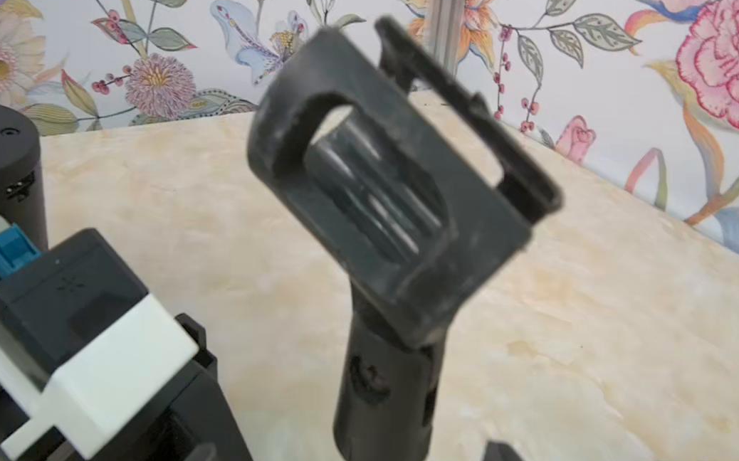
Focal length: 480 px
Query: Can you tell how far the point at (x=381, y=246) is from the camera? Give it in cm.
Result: roughly 8.6 centimeters
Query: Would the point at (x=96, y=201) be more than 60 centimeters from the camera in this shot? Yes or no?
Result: no
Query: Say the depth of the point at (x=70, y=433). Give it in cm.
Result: roughly 12.6 centimeters
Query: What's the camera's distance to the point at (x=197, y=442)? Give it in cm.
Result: roughly 18.4 centimeters
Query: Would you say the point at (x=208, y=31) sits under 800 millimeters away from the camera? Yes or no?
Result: yes
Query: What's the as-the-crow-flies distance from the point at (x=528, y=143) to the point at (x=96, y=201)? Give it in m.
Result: roughly 0.505 meters
